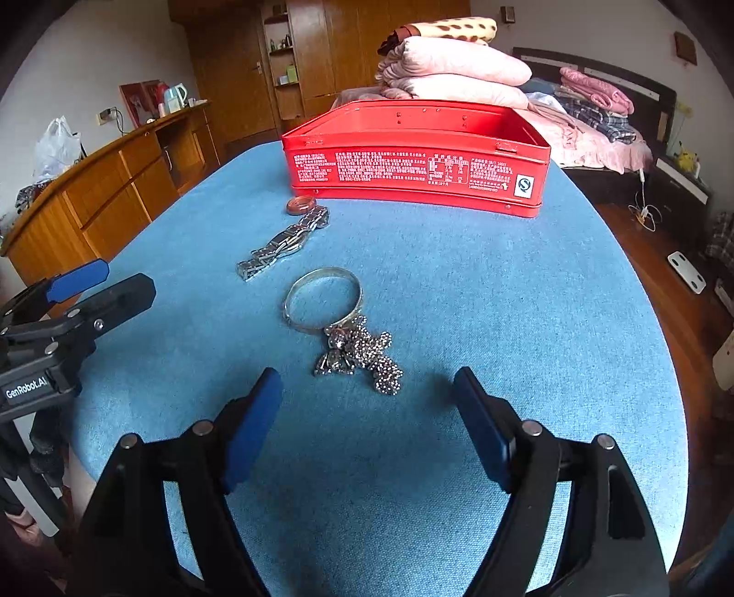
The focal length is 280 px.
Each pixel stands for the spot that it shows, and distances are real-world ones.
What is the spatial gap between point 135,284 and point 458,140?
234 mm

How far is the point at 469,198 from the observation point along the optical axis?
222 millimetres

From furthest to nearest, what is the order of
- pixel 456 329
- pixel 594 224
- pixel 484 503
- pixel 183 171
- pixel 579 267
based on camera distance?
pixel 183 171, pixel 594 224, pixel 579 267, pixel 456 329, pixel 484 503

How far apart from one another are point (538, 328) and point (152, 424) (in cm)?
23.1

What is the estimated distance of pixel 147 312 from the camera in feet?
0.598

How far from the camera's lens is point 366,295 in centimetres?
16.8

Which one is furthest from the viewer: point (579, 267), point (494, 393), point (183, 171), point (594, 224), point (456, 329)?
point (183, 171)

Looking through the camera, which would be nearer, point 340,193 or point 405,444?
point 405,444

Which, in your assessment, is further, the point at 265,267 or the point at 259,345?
the point at 265,267

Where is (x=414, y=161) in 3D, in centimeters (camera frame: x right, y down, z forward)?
(3.8, -11.6, 21.3)

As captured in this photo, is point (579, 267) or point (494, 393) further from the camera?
point (579, 267)

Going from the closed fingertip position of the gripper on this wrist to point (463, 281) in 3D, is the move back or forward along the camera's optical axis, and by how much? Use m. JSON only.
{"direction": "forward", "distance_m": 0.039}

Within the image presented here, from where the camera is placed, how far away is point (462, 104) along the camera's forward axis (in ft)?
1.074

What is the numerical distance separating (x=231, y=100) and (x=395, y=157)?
3984 millimetres

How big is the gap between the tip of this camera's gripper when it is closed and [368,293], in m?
0.058

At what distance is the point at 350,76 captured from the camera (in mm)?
2523

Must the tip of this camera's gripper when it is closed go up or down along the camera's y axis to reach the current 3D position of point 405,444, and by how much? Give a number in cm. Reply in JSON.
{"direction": "down", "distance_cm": 2.4}

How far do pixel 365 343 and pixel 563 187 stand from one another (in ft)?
1.052

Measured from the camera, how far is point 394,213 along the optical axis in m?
0.231

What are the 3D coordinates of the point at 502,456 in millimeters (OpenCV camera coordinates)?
(37, 43, 62)

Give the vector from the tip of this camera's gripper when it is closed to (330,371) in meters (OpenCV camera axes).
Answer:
(-0.020, -0.002, 0.005)

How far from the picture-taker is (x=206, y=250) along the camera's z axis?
231 millimetres

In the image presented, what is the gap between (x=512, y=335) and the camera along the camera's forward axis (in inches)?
5.40

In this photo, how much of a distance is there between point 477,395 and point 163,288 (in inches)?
9.83

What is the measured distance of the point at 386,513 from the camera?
8.7 centimetres

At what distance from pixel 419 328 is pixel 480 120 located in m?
0.369

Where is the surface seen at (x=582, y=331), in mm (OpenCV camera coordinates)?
(128, 18, 132)
